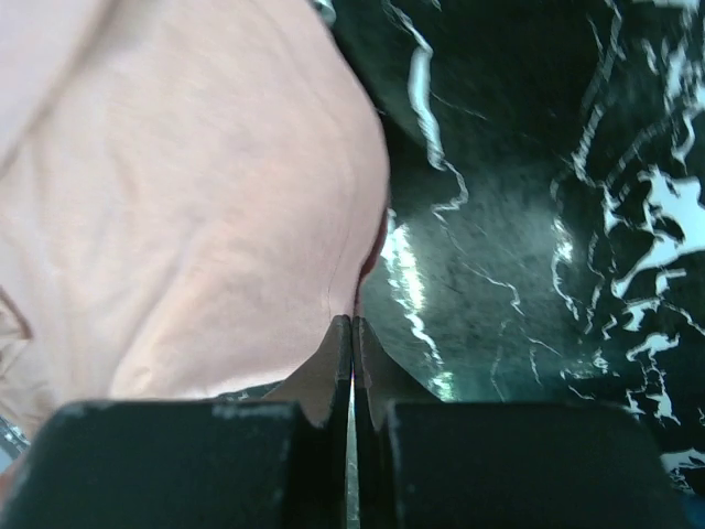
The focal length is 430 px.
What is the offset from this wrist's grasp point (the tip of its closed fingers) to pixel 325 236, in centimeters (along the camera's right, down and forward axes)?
(-1.4, -3.6, 6.9)

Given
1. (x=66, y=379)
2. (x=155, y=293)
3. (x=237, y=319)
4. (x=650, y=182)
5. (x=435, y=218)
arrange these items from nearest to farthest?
(x=650, y=182)
(x=435, y=218)
(x=237, y=319)
(x=155, y=293)
(x=66, y=379)

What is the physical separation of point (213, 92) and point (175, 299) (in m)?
0.144

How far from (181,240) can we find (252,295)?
0.057 meters

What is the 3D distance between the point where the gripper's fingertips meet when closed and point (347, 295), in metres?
0.076

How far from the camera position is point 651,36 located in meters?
0.145

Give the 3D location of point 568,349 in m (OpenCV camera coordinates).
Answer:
(0.107, 0.041, 0.216)

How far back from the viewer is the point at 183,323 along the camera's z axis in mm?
298

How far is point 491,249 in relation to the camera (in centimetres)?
20.4

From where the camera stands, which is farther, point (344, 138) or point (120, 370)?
point (120, 370)

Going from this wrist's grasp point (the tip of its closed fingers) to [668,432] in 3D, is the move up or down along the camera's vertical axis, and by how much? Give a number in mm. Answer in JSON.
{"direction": "down", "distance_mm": 65}

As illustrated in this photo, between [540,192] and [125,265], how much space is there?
0.261 meters

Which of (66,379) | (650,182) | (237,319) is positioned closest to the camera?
(650,182)

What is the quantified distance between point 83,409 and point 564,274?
202mm

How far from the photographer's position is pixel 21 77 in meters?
0.236

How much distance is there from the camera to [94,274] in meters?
0.305

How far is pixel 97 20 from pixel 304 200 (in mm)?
125

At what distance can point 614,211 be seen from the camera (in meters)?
0.176

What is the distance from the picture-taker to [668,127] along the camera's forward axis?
0.510 feet

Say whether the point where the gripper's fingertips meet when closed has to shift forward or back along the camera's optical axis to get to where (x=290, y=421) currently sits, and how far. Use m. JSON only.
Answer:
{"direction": "back", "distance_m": 0.112}

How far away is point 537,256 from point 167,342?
10.21 inches

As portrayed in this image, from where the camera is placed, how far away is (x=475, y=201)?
196 millimetres

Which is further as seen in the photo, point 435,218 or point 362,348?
point 435,218

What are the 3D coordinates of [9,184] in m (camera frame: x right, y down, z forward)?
(-0.231, -0.056, 0.284)

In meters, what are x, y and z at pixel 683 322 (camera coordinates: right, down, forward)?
(0.145, 0.024, 0.189)

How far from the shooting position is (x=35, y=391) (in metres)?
0.480

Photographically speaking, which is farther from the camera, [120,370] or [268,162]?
[120,370]
